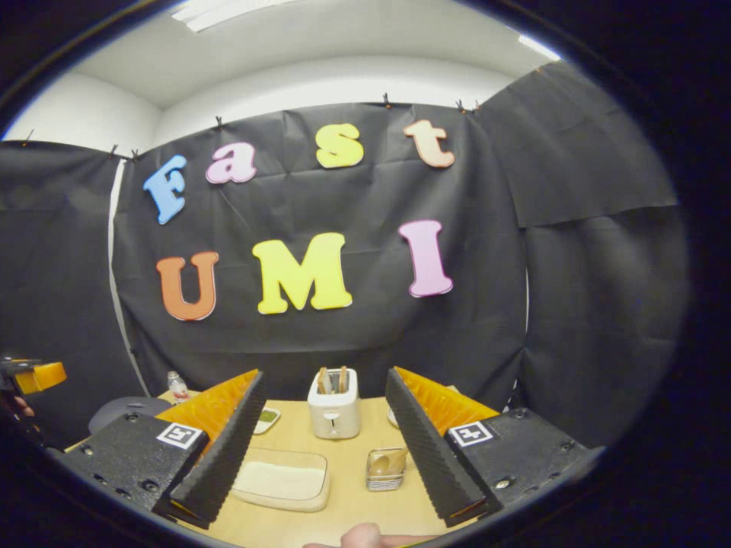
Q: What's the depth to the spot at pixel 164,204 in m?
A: 0.773 metres, roughly.
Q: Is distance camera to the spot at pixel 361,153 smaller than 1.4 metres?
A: Yep.
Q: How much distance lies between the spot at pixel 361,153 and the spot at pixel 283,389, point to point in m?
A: Just about 1.156 metres.
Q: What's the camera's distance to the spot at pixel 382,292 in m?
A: Estimated at 0.899 metres.
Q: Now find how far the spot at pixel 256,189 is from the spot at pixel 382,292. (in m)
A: About 0.694 metres apart.
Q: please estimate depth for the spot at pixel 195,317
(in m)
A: It's 0.811 metres away.
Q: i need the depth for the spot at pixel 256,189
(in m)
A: Looks like 0.883 metres.
